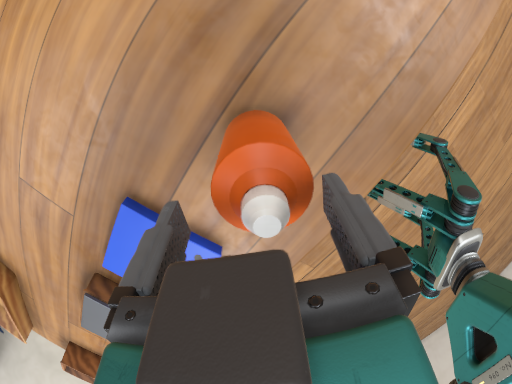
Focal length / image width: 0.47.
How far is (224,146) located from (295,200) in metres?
0.065

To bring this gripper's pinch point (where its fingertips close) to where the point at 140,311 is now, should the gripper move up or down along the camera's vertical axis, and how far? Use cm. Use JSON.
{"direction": "down", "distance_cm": 3.2}

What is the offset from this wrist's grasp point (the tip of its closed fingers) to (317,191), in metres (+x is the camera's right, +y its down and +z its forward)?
(0.079, -0.009, 0.135)

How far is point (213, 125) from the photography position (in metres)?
0.248

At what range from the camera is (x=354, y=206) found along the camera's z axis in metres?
0.112

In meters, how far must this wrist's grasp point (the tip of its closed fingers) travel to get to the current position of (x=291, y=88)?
0.142

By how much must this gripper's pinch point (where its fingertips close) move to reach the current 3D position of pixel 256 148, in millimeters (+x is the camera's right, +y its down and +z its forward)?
(3, -35, -16)

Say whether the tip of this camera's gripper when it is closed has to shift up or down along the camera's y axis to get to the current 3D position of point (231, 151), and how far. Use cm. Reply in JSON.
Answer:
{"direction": "up", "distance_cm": 3.4}

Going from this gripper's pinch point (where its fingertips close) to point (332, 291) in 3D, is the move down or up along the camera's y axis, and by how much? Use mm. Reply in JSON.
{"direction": "down", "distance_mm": 21}

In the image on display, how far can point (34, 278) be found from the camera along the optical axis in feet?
1.278

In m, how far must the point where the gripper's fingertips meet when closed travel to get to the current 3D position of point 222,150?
0.045

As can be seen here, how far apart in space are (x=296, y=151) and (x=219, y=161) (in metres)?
0.049

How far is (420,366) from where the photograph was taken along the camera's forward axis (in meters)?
0.037

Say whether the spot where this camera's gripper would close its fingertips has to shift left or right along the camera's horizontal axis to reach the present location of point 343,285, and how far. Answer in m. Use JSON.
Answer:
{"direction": "right", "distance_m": 0.029}

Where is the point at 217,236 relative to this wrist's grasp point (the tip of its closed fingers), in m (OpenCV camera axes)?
(-0.050, 0.052, 0.165)

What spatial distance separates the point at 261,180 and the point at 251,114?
10.4cm

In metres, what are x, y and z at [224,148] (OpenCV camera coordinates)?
(-0.022, -0.031, 0.167)

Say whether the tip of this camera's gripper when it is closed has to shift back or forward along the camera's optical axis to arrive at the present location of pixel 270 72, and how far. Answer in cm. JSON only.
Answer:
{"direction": "forward", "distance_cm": 6.4}

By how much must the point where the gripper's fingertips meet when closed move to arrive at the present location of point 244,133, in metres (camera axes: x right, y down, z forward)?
(-0.005, -0.050, 0.008)

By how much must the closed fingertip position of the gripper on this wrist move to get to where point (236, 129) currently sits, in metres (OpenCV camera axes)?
(-0.013, -0.059, 0.030)
